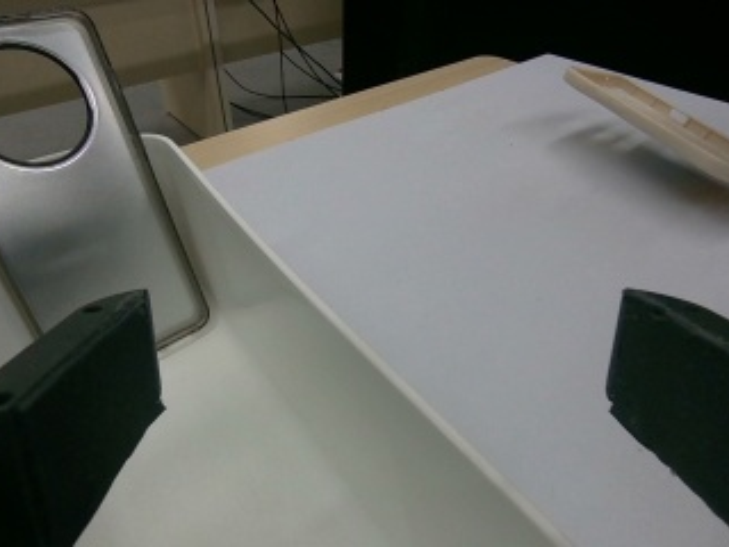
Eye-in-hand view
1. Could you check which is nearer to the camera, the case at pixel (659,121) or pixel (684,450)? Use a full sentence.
Between the case at pixel (659,121) and pixel (684,450), the one closer to the camera is pixel (684,450).
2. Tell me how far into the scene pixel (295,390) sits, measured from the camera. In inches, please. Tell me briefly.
Pixel (295,390) has a depth from the camera of 8.3in.
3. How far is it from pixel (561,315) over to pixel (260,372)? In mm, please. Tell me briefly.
Straight-line distance, pixel (561,315) to pixel (260,372): 172mm.
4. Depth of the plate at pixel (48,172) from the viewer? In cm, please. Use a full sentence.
Along the camera's viewing axis, the plate at pixel (48,172) is 21.7cm out.
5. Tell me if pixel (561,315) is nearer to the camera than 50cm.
yes
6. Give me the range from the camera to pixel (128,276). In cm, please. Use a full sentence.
From where the picture was taken, pixel (128,276) is about 24.4cm away.
